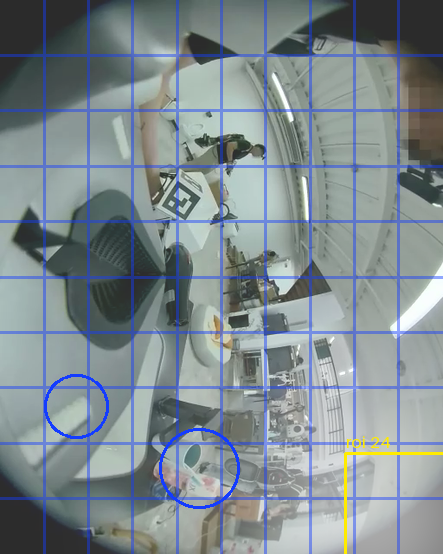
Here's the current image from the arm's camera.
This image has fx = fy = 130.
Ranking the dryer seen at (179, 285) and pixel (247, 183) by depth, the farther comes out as pixel (247, 183).
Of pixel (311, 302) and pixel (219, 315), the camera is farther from pixel (311, 302).
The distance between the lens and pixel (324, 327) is 2.21 metres.
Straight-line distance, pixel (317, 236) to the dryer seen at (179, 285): 4.04 metres.
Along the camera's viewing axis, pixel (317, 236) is 3.10 metres out.
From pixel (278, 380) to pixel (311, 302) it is 2.10 metres.
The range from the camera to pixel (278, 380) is 2.07 metres.
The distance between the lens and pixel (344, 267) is 2.43 metres.
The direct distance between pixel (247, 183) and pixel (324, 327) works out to 4.48 metres.
